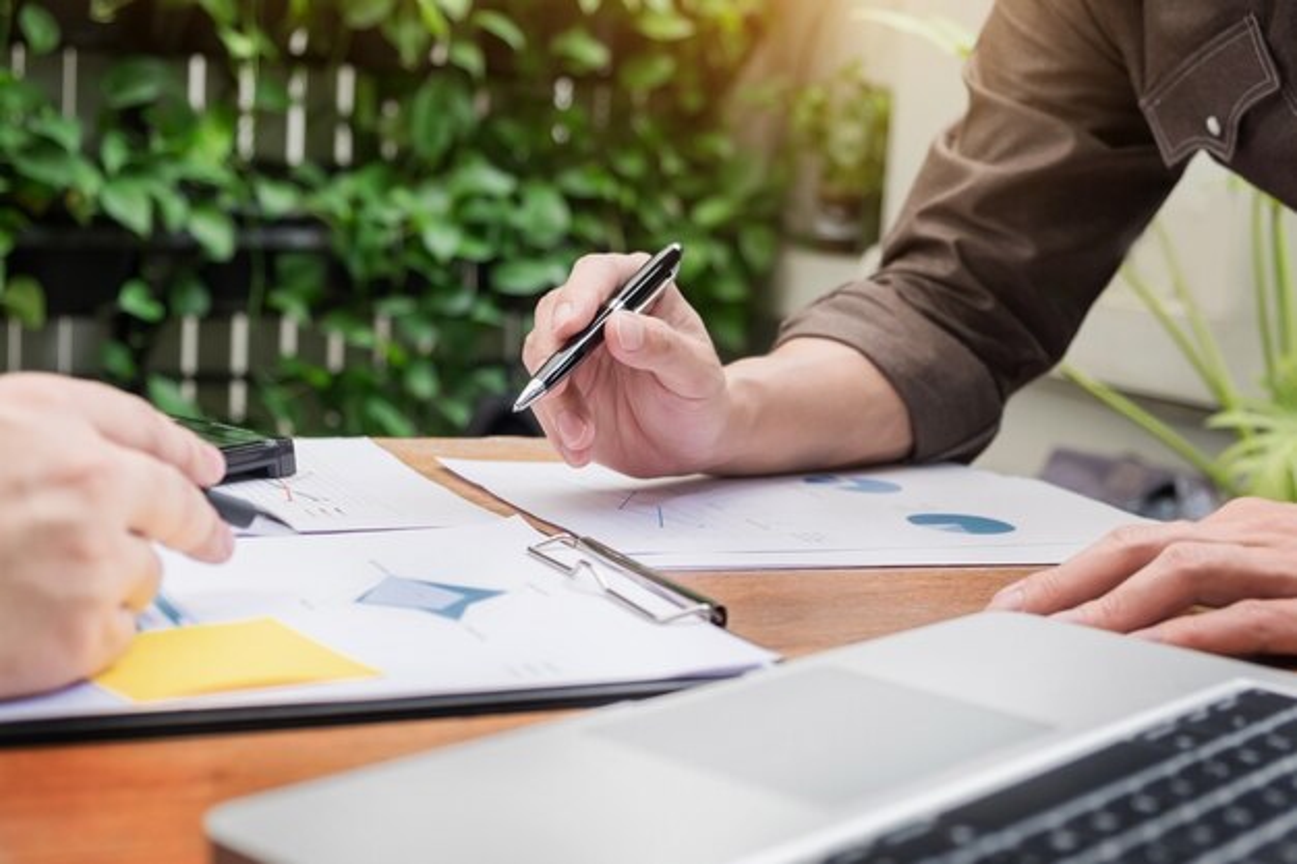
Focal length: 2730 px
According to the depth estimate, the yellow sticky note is eight hundred fifty-nine millimetres from the camera.
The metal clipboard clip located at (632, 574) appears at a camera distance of nine hundred fifty-five millimetres.
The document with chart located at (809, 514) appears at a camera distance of one thousand one hundred twenty-four millimetres.
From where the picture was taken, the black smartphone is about one thousand one hundred sixteen millimetres away.
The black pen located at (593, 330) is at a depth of one thousand one hundred twenty-seven millimetres.
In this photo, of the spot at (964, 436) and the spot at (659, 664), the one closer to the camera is the spot at (659, 664).
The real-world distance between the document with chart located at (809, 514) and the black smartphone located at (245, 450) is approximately two hundred thirty-two millimetres.
